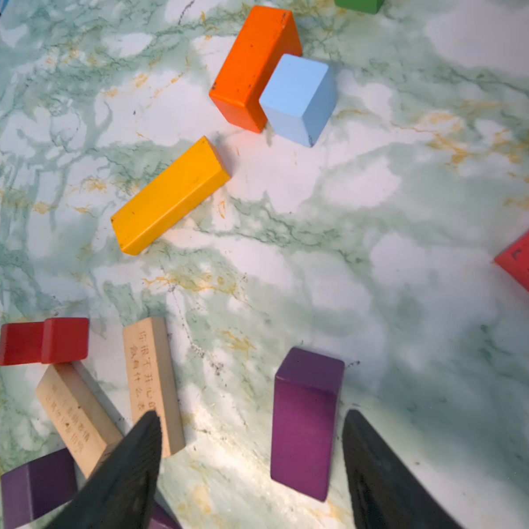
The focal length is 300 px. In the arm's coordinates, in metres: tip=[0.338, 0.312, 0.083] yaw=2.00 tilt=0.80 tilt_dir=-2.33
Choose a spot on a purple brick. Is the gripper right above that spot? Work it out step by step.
Purple brick: pixel (307, 382)
Going straight down, the gripper lands at: (285, 399)
Gap right in the image: about 0.011 m
Gap up in the image: about 0.008 m
Image right, in the arm's axes = (cos(yaw), sin(yaw)) = (cos(2.00), sin(2.00)) = (-0.416, 0.909)
Image up, in the arm's axes = (-sin(yaw), cos(yaw)) = (-0.909, -0.416)
Move = gap right * image right + gap up * image up = 0.011 * (-0.416, 0.909) + 0.008 * (-0.909, -0.416) = (-0.012, 0.007) m
Target = tip + move = (0.338, 0.312) + (-0.012, 0.007) = (0.326, 0.319) m
Length of the move = sqrt((-0.012)^2 + 0.007^2) = 0.014 m
Lined up (within 0.02 m)? 0.014 < 0.02, so yes
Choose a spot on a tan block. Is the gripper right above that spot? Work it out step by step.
Tan block: pixel (149, 366)
Going straight down, the gripper lands at: (285, 399)
Gap right in the image: about -0.085 m
Gap up in the image: about 0.011 m
Image right, in the arm's axes = (cos(yaw), sin(yaw)) = (cos(2.00), sin(2.00)) = (-0.416, 0.909)
Image up, in the arm's axes = (-sin(yaw), cos(yaw)) = (-0.909, -0.416)
Move = gap right * image right + gap up * image up = -0.085 * (-0.416, 0.909) + 0.011 * (-0.909, -0.416) = (0.025, -0.082) m
Target = tip + move = (0.338, 0.312) + (0.025, -0.082) = (0.363, 0.230) m
Length of the move = sqrt(0.025^2 + (-0.082)^2) = 0.086 m
Lined up (within 0.02 m)? 0.086 >= 0.02, so no
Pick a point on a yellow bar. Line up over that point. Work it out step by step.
Yellow bar: pixel (196, 175)
Going straight down, the gripper lands at: (285, 399)
Gap right in the image: about -0.054 m
Gap up in the image: about 0.123 m
Image right, in the arm's axes = (cos(yaw), sin(yaw)) = (cos(2.00), sin(2.00)) = (-0.416, 0.909)
Image up, in the arm's axes = (-sin(yaw), cos(yaw)) = (-0.909, -0.416)
Move = gap right * image right + gap up * image up = -0.054 * (-0.416, 0.909) + 0.123 * (-0.909, -0.416) = (-0.089, -0.100) m
Target = tip + move = (0.338, 0.312) + (-0.089, -0.100) = (0.249, 0.212) m
Length of the move = sqrt((-0.089)^2 + (-0.100)^2) = 0.134 m
Lined up before the move (within 0.02 m)? 0.134 >= 0.02, so no
